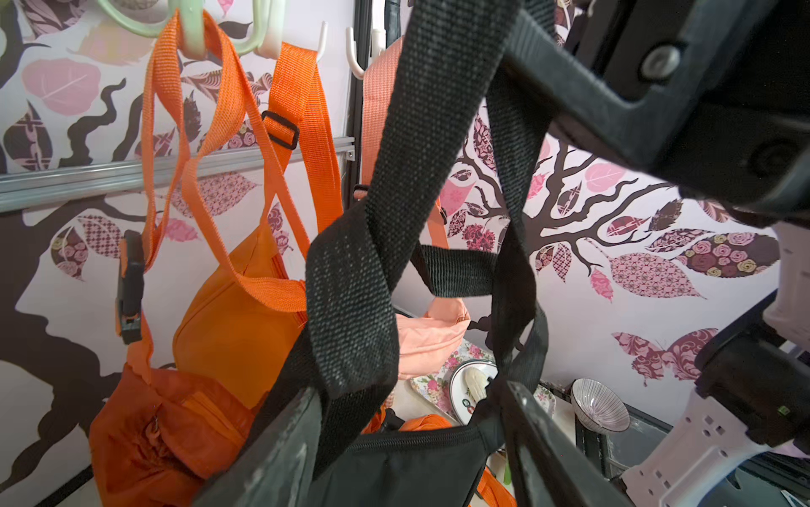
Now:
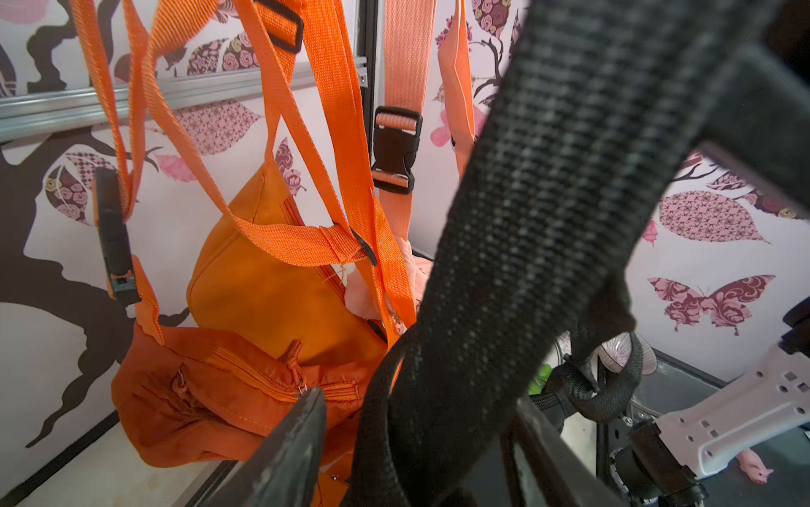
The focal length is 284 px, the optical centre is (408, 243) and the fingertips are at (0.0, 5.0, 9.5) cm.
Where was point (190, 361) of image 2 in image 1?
[169, 403]
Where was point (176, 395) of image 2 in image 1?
[147, 441]
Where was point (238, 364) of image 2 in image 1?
[212, 410]
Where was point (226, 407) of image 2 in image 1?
[194, 456]
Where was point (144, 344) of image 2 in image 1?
[131, 383]
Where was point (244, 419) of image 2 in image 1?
[209, 470]
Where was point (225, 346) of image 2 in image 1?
[203, 391]
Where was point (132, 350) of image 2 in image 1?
[117, 391]
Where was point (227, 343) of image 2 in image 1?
[205, 388]
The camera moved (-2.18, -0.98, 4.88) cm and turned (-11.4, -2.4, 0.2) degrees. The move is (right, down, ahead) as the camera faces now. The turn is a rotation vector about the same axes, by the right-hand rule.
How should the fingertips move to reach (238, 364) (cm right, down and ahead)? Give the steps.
In image 1: (212, 410)
Lens distortion: small, but non-square pixels can throw off triangulation
Depth by eye ≈ 26.6 cm
Right of the camera ≈ -16.0 cm
Down from the camera ≈ 10.7 cm
From the fingertips = (right, down, depth) - fingertips = (-16.0, 10.7, 26.6) - (0.0, 5.0, 9.5) = (-16.0, 5.7, 17.1) cm
If I closed now, would that point be between the fingertips? no
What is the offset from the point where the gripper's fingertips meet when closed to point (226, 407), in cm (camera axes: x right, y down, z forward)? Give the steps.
In image 1: (194, 456)
Lens distortion: small, but non-square pixels can throw off triangulation
Depth by eye ≈ 26.5 cm
Right of the camera ≈ -17.0 cm
Down from the camera ≈ 14.4 cm
From the fingertips = (right, down, depth) - fingertips = (-17.0, 14.4, 26.5) - (0.0, 5.0, 9.5) = (-17.0, 9.4, 17.0) cm
If I closed now, would that point be between the fingertips? no
